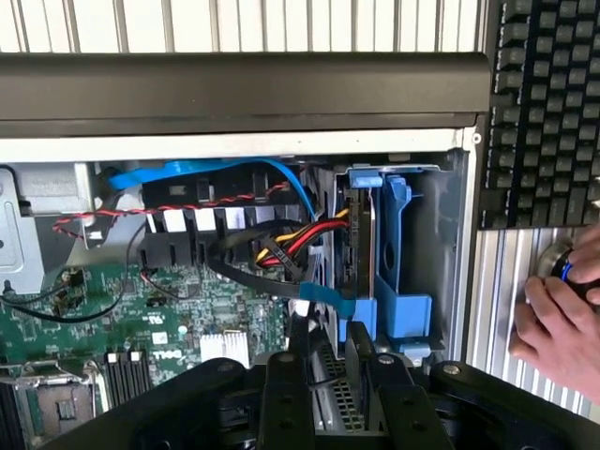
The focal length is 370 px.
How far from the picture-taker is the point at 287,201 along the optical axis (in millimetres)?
253

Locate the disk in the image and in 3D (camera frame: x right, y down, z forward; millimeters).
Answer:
(360, 246), at (35, 10, 211)

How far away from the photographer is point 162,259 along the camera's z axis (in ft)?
0.853

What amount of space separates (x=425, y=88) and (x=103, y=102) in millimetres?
150

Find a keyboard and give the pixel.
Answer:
(544, 112)

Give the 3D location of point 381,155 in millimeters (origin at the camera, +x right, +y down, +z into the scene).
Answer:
(44, -40, 200)

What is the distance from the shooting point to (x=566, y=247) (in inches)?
15.46

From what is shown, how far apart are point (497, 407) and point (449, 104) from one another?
0.142 metres

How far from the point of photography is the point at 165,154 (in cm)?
17.3

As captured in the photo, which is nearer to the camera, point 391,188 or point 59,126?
point 59,126

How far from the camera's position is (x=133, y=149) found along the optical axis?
0.171 metres

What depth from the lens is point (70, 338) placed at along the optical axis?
0.344 m

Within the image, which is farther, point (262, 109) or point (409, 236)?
point (409, 236)

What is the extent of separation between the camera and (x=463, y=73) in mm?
180

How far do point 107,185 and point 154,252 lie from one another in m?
0.071

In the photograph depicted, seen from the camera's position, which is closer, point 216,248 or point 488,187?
point 216,248

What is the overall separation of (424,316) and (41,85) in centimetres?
22.9

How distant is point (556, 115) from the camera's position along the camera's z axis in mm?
330

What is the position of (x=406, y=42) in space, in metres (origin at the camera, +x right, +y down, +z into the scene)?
(0.099, -0.172, 0.338)
